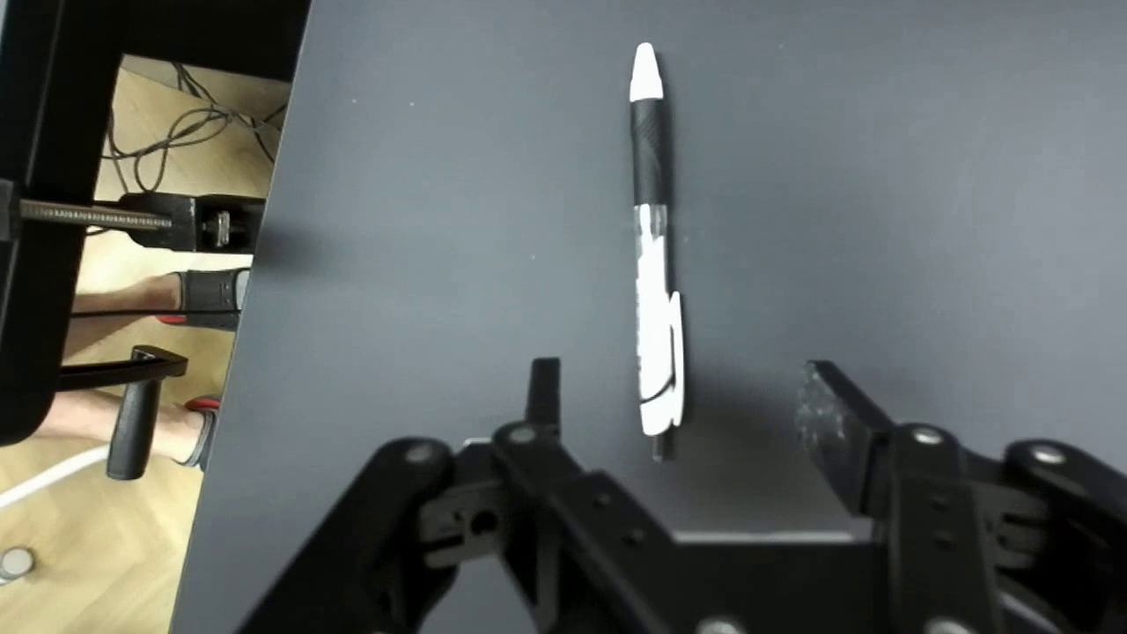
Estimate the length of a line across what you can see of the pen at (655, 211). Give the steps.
Physical size: about 14.0 cm
Edges: (650, 45), (663, 458)
Apparent size = sqrt((663 - 650)^2 + (458 - 45)^2) = 413 px
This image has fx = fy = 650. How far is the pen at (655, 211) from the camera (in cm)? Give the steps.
Distance = focal length * physical size / apparent size = 650 * 14.0 / 413 = 22.0 cm
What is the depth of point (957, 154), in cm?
19.5
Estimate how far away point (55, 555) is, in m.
1.23
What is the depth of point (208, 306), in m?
1.08
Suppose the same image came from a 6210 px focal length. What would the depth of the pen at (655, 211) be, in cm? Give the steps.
Distance = focal length * physical size / apparent size = 6210 * 14.0 / 413 = 210.5 cm
